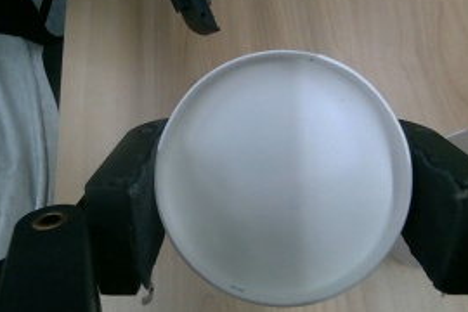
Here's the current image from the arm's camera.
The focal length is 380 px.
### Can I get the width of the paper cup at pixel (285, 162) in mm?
52

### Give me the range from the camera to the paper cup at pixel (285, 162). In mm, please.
80

